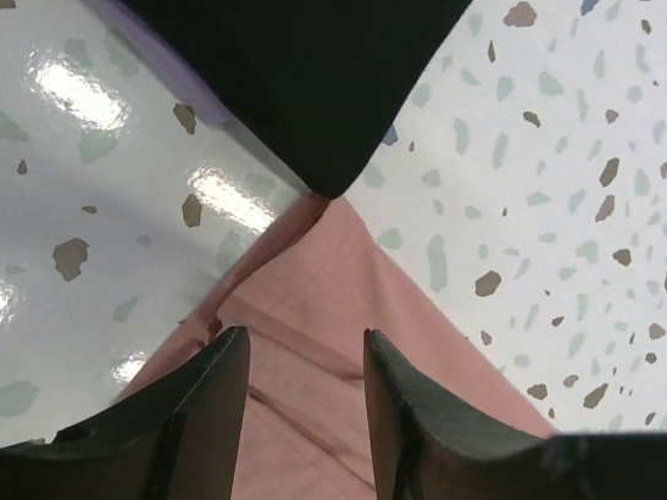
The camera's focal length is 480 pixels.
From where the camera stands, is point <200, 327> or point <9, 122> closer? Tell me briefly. The nearer one is point <9, 122>.
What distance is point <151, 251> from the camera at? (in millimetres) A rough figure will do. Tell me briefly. Point <151, 251> sits about 196 mm away.
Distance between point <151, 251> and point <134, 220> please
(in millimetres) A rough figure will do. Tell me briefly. Estimated: 15 mm.
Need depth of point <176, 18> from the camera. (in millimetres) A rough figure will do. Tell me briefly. About 155 mm.
